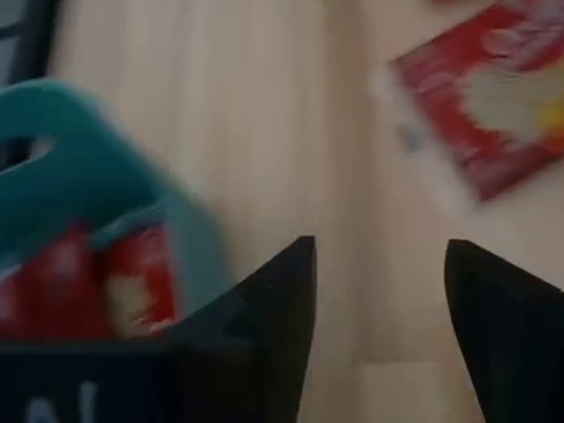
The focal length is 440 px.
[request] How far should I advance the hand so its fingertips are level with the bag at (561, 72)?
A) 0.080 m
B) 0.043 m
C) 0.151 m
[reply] C
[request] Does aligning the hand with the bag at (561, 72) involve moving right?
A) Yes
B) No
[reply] A
